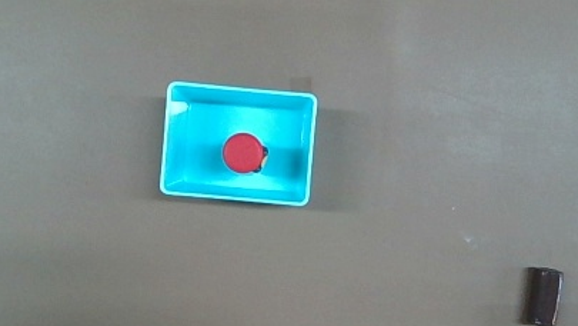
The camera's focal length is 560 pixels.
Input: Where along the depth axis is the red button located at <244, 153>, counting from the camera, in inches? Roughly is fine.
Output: 21 inches
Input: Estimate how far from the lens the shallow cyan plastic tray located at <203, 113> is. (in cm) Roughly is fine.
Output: 60 centimeters
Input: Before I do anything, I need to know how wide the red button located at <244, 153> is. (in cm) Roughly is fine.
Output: 4 centimeters
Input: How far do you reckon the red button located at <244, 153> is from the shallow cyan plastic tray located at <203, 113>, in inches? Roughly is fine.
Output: 4 inches
